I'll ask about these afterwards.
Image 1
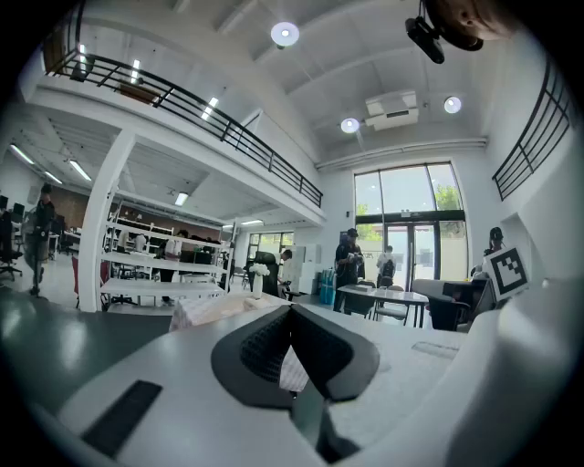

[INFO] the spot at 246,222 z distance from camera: 502cm
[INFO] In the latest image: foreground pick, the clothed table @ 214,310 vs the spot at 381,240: The clothed table @ 214,310
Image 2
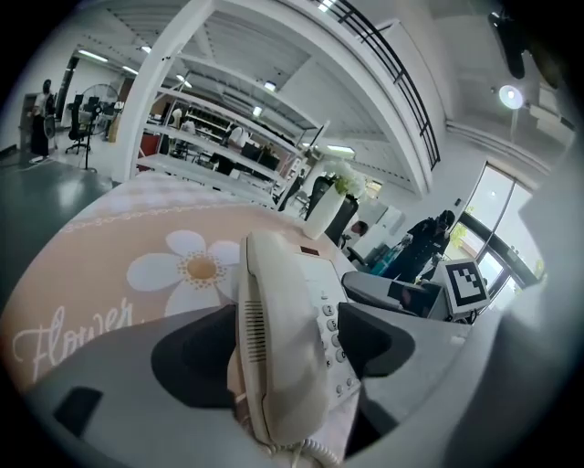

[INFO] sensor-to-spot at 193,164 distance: 169cm
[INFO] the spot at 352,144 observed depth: 333cm
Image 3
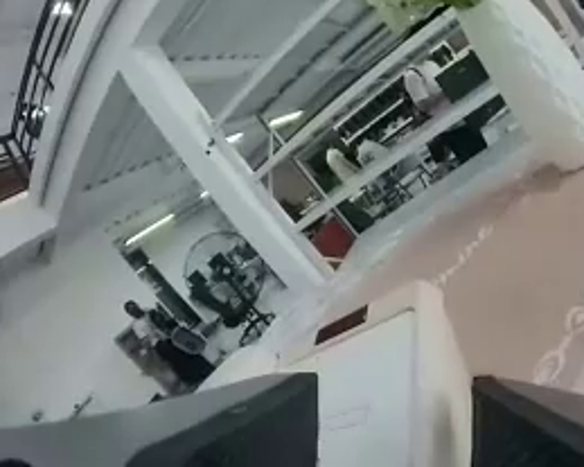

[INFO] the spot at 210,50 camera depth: 327cm
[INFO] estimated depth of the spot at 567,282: 15cm
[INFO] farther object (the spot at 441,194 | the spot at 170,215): The spot at 170,215
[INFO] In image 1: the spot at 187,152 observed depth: 158cm
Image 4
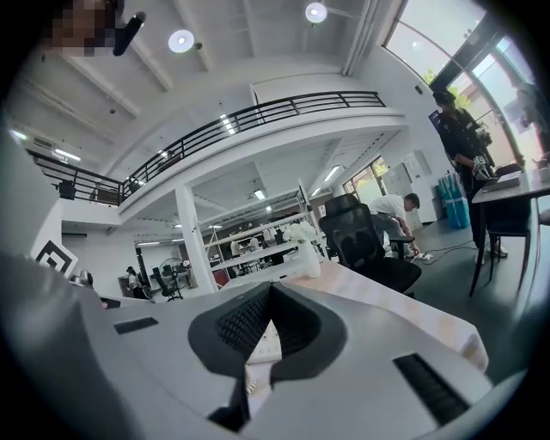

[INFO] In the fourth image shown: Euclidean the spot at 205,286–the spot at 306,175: 420cm
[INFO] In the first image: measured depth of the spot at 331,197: 483cm
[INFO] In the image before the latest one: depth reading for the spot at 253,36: 347cm
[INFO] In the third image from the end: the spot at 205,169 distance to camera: 176cm
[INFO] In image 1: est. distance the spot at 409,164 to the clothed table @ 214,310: 585cm
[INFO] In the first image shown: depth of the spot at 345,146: 468cm
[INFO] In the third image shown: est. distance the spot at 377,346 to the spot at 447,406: 4cm
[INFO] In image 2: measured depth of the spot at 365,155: 349cm
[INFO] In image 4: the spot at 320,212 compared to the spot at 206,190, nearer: The spot at 206,190
